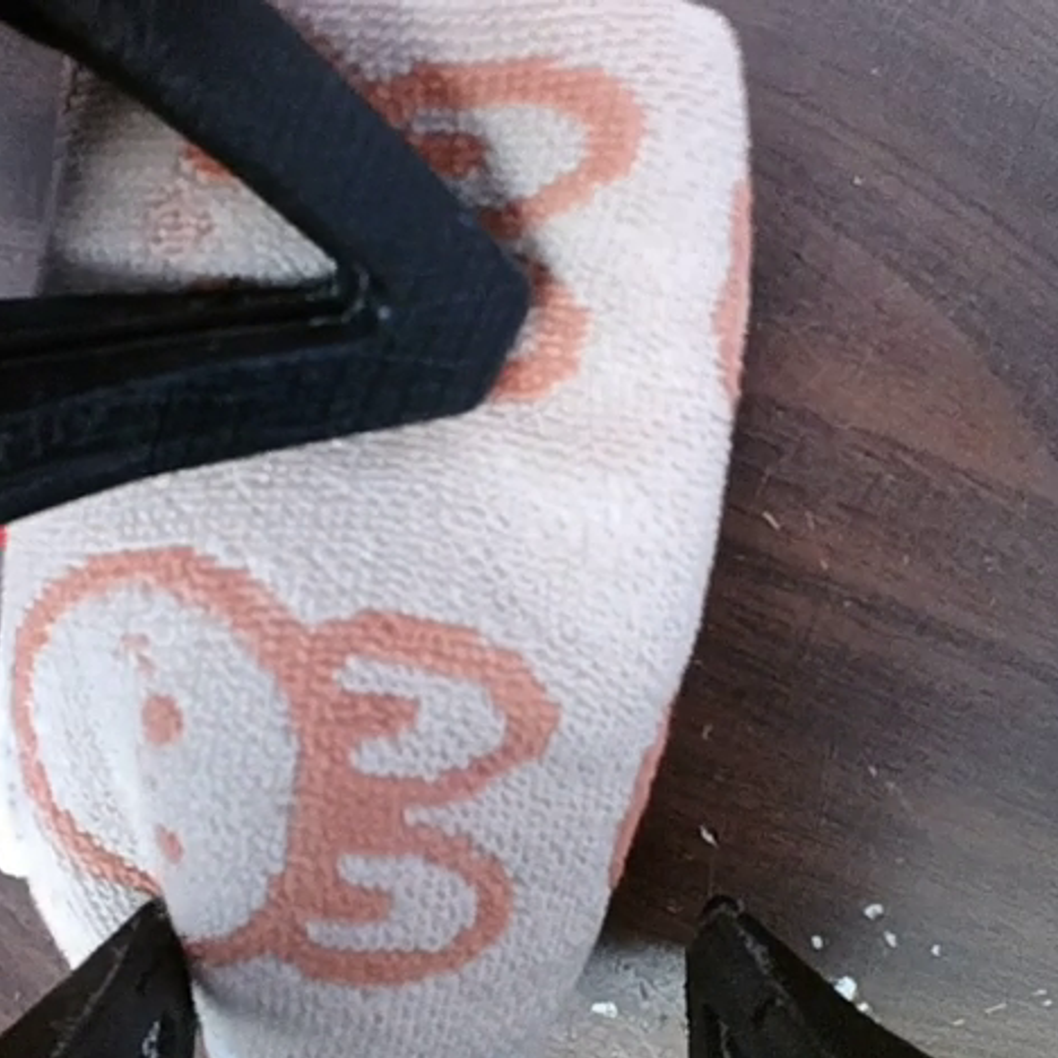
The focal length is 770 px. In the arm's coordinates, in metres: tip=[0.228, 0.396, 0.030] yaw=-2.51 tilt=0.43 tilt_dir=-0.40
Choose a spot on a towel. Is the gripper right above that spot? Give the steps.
Towel: pixel (335, 695)
Spot straight below the gripper: (437, 948)
Offset right in the picture ≈ -0.005 m
Offset up in the picture ≈ 0.040 m
Picture right, in the arm's axes = (cos(yaw), sin(yaw)) = (cos(-2.51), sin(-2.51)) = (-0.807, -0.590)
Picture up, in the arm's axes = (-sin(yaw), cos(yaw)) = (0.590, -0.807)
Move = offset right * picture right + offset up * picture up = -0.005 * (-0.807, -0.590) + 0.040 * (0.590, -0.807) = (0.028, -0.029) m
Goal = tip + move = (0.228, 0.396) + (0.028, -0.029) = (0.256, 0.367) m
Distance to move = sqrt(0.028^2 + (-0.029)^2) = 0.040 m
Lined up (within 0.02 m)? 0.040 >= 0.02, so no
